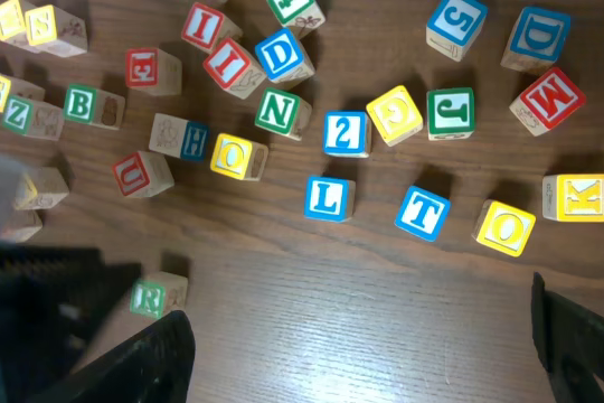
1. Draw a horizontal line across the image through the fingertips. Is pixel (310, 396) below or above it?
below
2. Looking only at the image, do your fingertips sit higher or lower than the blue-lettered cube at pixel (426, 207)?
lower
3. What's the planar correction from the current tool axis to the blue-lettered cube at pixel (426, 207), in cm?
right: 5.0 cm, down: 3.7 cm
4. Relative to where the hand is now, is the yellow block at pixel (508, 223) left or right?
right
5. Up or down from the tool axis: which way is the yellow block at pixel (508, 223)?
down
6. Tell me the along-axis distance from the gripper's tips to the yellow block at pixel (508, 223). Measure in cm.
13.9 cm
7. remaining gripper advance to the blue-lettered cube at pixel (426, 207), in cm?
15.2 cm
